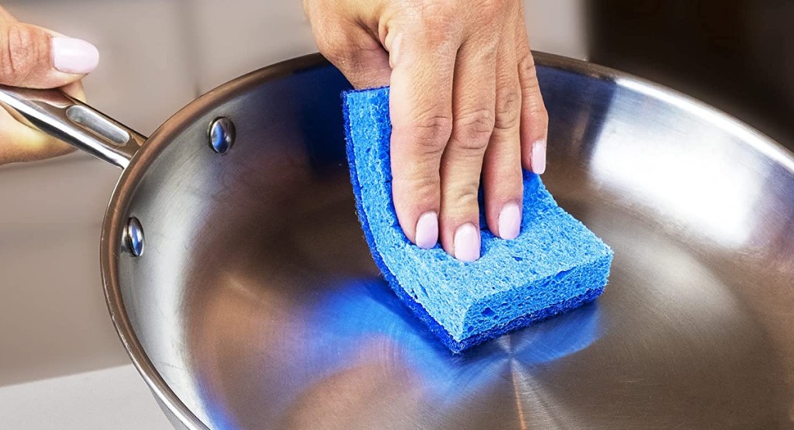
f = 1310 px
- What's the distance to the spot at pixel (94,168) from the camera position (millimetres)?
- Approximately 601 mm.
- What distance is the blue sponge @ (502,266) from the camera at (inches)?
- Approximately 19 in.
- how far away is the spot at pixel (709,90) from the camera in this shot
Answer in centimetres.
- Approximately 64 cm.
